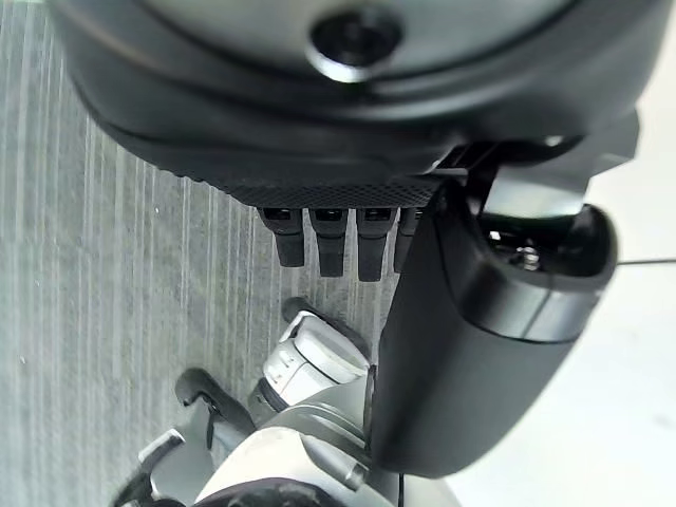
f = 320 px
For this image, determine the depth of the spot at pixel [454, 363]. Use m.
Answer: 0.065 m
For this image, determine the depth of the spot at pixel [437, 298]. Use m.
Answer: 0.064 m
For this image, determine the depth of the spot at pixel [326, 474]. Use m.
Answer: 0.116 m
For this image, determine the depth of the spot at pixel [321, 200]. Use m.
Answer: 0.097 m
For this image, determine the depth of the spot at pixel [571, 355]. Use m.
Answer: 0.292 m
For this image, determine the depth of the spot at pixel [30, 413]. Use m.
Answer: 0.539 m
